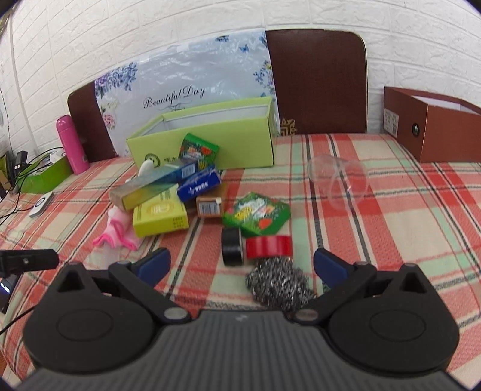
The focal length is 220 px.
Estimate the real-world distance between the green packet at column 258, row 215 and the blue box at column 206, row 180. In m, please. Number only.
0.074
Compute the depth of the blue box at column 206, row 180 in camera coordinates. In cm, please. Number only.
26.4
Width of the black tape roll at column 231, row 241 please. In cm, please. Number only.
2.0
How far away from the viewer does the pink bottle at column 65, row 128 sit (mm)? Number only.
503
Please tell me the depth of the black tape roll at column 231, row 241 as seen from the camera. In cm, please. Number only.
22.2
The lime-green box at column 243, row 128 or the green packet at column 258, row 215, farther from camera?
lime-green box
